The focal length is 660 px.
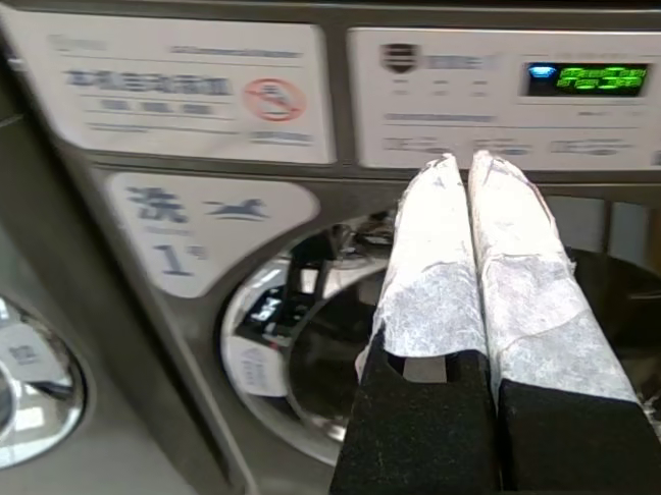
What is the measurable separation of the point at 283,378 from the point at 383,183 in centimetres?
28.6

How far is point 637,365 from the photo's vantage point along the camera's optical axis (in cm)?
63.8

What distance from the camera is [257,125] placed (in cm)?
40.7

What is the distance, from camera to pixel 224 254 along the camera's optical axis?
517 millimetres

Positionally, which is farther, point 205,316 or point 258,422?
point 258,422

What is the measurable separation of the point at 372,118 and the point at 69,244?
0.335m

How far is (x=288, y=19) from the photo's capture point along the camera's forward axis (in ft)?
1.134

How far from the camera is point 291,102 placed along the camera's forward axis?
38.8cm

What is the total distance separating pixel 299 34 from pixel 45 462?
0.750 m

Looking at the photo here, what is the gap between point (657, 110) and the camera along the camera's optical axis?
1.174 ft

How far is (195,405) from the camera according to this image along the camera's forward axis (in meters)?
0.881

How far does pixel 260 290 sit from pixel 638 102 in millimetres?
325

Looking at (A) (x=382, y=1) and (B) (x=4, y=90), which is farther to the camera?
(B) (x=4, y=90)

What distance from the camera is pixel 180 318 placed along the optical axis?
0.607 metres

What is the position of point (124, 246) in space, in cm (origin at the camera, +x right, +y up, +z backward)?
(-15.9, 0.2, -54.6)

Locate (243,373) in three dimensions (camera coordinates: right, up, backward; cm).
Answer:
(-8.1, -11.9, -66.1)

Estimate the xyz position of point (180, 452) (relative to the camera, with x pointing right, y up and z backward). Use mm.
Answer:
(-195, -270, -931)

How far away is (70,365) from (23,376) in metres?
0.050

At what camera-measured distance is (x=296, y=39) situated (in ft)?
1.160

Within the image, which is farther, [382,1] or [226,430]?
[226,430]

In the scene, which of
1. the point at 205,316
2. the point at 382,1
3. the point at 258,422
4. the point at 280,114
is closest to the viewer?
the point at 382,1

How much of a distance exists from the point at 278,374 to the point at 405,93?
0.355m

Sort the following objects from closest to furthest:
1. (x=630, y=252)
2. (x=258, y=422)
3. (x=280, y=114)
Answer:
(x=280, y=114), (x=630, y=252), (x=258, y=422)
